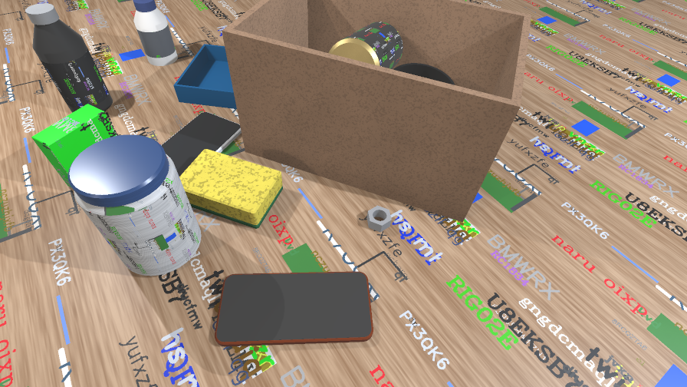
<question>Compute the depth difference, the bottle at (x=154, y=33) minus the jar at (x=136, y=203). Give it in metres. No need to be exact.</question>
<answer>0.29 m</answer>
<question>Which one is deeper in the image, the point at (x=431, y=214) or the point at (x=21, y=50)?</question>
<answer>the point at (x=21, y=50)</answer>
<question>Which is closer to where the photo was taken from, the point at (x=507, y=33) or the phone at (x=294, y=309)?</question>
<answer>the phone at (x=294, y=309)</answer>
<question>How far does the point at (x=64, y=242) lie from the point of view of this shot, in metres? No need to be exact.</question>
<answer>0.41 m</answer>
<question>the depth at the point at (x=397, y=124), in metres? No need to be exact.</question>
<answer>0.39 m</answer>
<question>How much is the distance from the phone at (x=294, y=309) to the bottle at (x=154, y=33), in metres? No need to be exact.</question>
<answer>0.50 m</answer>
